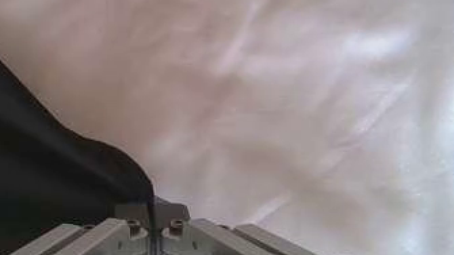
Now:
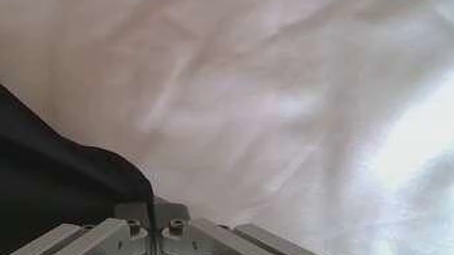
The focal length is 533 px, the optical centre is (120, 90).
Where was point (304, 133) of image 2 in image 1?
[393, 72]
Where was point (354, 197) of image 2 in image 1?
[453, 135]
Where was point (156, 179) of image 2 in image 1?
[235, 123]
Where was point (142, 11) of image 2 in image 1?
out of view
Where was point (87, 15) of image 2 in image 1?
out of view
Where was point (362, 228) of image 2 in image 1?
out of view
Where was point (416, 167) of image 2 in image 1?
out of view
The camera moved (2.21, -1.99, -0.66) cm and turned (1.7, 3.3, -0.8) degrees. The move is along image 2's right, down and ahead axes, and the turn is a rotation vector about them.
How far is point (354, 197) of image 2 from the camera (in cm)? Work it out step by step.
In image 1: (453, 135)
Lens distortion: small
Without the rotation = (453, 135) rotated by (-1.7, -3.3, 0.8) degrees = (412, 154)
Parallax in x = 412 - 354 = 58 px
Pixels from centre = 412 - 120 = 292 px
Depth = (focal length × move right - pixels from centre × move ahead) / parallax = (533 × 2.21 - 292 × (-0.66)) / 58 = (1177.93 - (-192.72)) / 58 = 1370.65 / 58 = 23.6 cm
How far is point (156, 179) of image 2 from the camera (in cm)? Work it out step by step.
In image 1: (235, 123)
Lens distortion: small
Without the rotation = (235, 123) rotated by (-1.7, -3.3, 0.8) degrees = (203, 140)
Parallax in x = 203 - 156 = 47 px
Pixels from centre = 203 - 120 = 83 px
Depth = (focal length × move right - pixels from centre × move ahead) / parallax = (533 × 2.21 - 83 × (-0.66)) / 47 = (1177.93 - (-54.78)) / 47 = 1232.71 / 47 = 26.2 cm
